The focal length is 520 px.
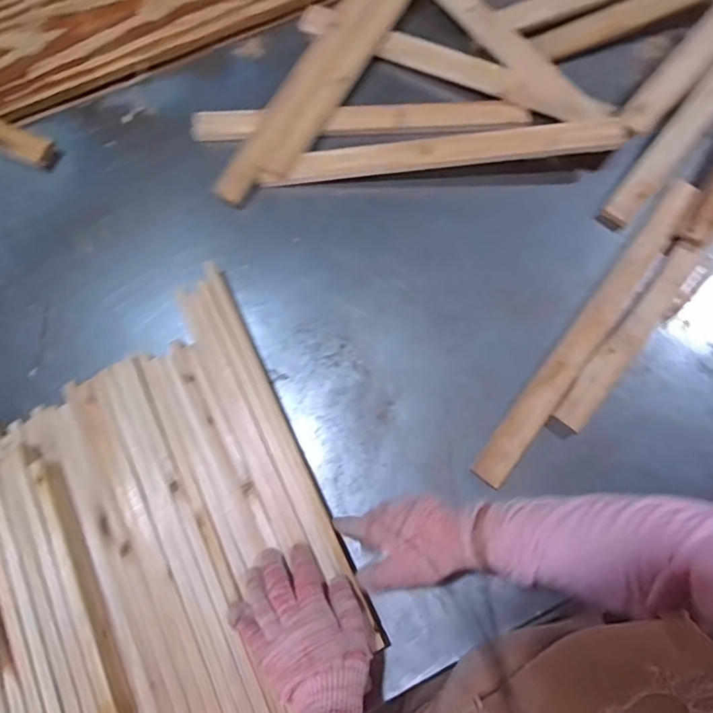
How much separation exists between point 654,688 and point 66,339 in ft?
2.24

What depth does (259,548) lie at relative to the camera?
554 millimetres

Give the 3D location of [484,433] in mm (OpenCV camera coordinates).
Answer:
(154, 93, 622)

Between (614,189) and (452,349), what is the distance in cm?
30.5

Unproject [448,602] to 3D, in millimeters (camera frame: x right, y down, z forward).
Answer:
(101, 270, 568)

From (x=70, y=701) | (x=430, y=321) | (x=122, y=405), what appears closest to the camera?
(x=70, y=701)

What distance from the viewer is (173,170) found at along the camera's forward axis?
0.73m

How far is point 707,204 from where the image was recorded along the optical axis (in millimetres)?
650

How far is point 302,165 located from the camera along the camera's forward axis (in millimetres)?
701

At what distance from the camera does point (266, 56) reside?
29.91 inches

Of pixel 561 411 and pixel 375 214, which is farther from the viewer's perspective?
pixel 375 214

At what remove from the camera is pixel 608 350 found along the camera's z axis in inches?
24.67

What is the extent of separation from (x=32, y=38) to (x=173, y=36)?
0.19 meters

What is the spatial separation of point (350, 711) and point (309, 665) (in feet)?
0.17

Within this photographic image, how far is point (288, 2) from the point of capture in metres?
0.75

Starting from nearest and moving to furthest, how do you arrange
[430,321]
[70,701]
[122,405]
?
1. [70,701]
2. [122,405]
3. [430,321]

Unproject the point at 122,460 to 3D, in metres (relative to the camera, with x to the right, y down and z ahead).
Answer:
(-0.264, 0.117, 0.583)

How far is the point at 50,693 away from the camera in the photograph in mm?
473

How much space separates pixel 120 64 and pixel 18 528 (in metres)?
0.61

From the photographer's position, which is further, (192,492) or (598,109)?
(598,109)

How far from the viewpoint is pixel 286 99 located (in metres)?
0.71

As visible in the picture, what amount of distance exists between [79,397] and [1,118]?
400 mm

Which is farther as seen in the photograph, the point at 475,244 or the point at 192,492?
the point at 475,244
